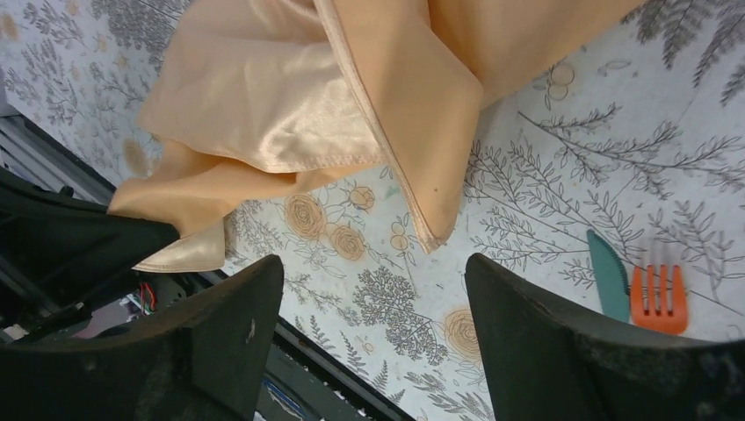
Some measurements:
What's the distance from the claw tips to the orange utensil at (663, 317) (centimetres)? Just the number. 15
How far forward is the teal utensil at (611, 276), measured from the fingertips along where the gripper points (centimetres)? Just the number. 2
Tell me whether the jaws would still fall short of the cloth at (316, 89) once pushed 3 centimeters along their axis. yes
If the jaws kept going straight ahead, would they pass within 2 centimeters of the cloth? no
You're trying to reach the teal utensil at (611, 276). Move left or right? right
